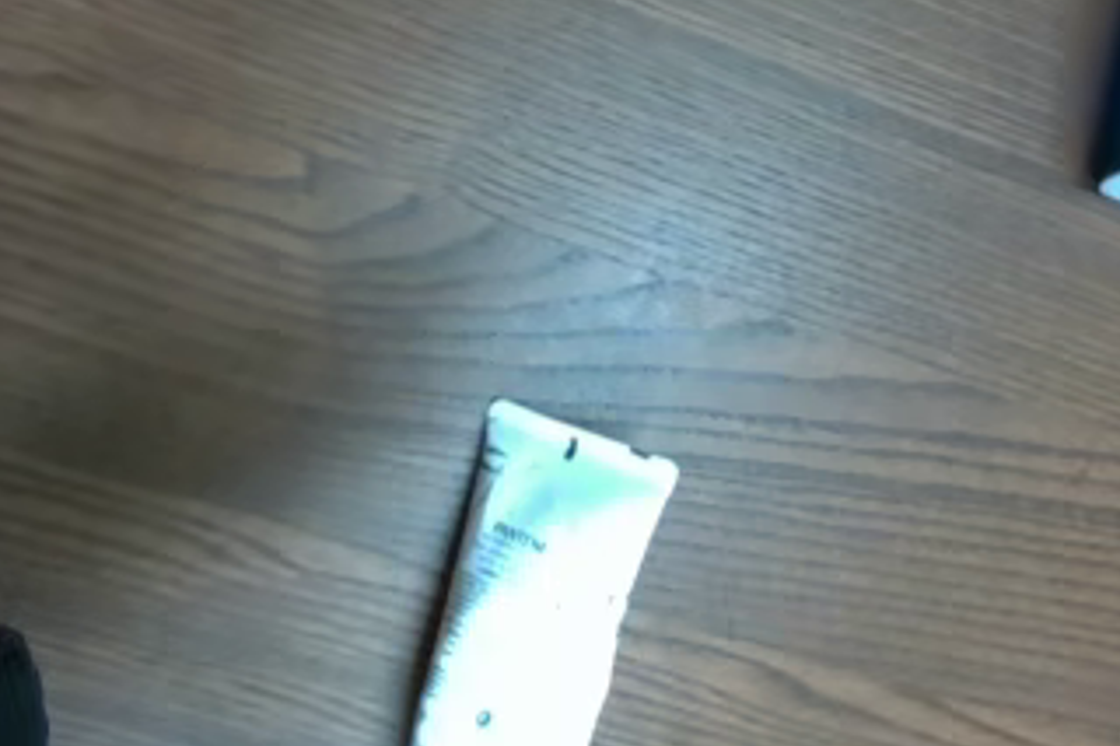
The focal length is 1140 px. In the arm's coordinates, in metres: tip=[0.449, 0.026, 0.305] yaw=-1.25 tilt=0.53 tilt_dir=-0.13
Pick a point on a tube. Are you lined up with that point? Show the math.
Tube: at (565, 502)
Where the gripper would land: (396, 403)
Offset right in the image ≈ 0.057 m
Offset up in the image ≈ -0.033 m
Image right, in the arm's axes = (cos(yaw), sin(yaw)) = (cos(-1.25), sin(-1.25)) = (0.315, -0.949)
Image up, in the arm's axes = (-sin(yaw), cos(yaw)) = (0.949, 0.315)
Move = offset right · image right + offset up · image up = 0.057 · (0.315, -0.949) + (-0.033) · (0.949, 0.315) = (-0.013, -0.064) m
Goal = tip + move = (0.449, 0.026) + (-0.013, -0.064) = (0.436, -0.038) m
Length of the move = √((-0.013)² + (-0.064)²) = 0.065 m
Lined up (within 0.02 m)? 0.065 ≥ 0.02, so no
